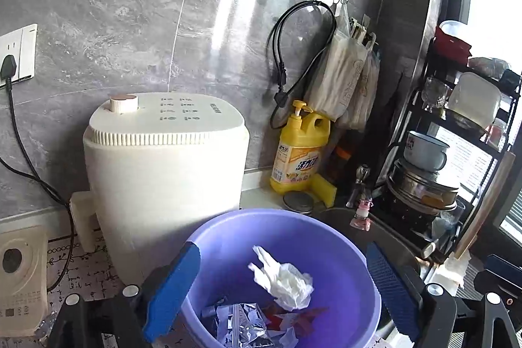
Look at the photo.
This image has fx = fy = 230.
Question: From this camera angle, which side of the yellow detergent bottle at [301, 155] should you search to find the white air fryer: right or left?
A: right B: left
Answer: B

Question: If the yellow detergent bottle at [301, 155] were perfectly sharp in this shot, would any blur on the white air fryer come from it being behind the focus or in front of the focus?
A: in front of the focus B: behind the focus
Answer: A

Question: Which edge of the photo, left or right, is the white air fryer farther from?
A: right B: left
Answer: A

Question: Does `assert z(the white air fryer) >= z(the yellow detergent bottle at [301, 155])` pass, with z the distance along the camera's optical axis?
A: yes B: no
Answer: B

